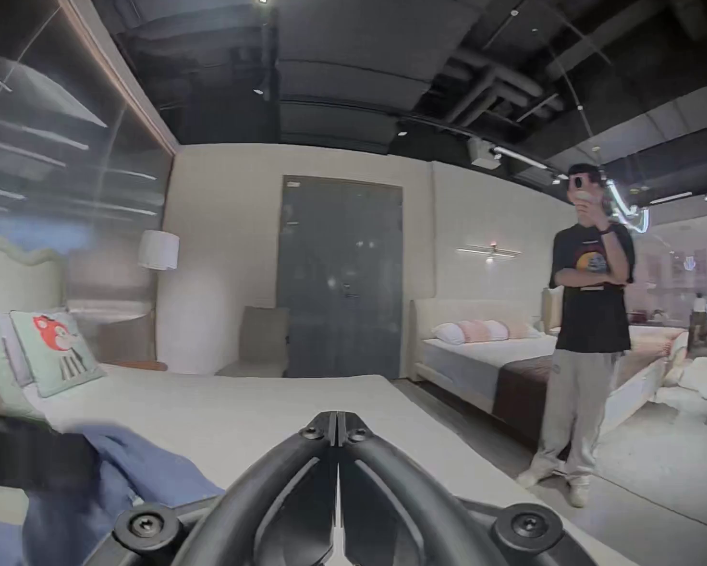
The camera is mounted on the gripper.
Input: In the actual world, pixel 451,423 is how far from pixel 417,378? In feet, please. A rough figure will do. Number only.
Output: 3
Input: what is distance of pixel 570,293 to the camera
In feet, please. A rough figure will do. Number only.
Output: 3
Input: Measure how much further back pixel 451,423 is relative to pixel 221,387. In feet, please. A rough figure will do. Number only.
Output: 3
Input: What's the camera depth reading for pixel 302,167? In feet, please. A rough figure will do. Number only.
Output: 10
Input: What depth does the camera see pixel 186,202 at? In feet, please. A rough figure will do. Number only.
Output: 9
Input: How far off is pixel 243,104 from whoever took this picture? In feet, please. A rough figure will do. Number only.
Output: 9
